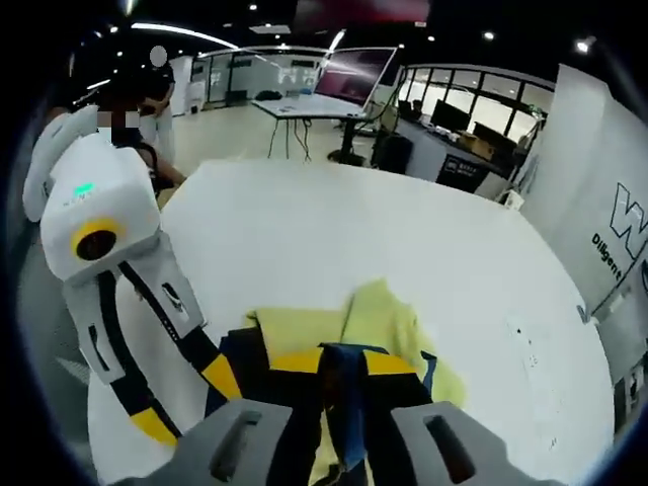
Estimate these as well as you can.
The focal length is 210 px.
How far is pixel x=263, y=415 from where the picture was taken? About 4.8 centimeters from the camera.
